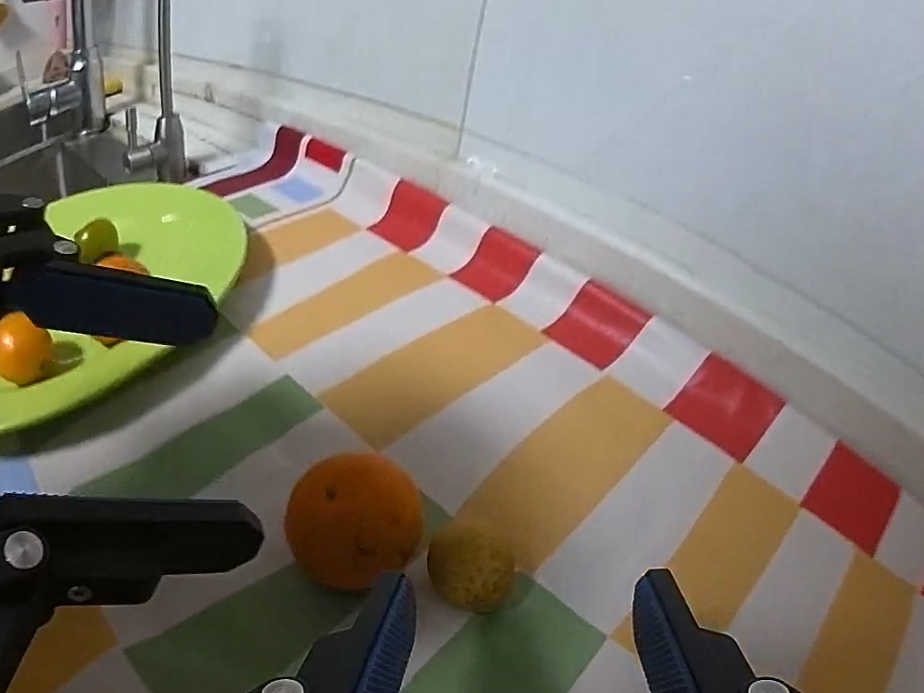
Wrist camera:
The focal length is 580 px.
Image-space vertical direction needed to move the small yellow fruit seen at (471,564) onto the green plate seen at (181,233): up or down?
up
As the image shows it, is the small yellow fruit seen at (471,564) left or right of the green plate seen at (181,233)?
right
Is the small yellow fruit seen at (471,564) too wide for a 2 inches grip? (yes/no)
no
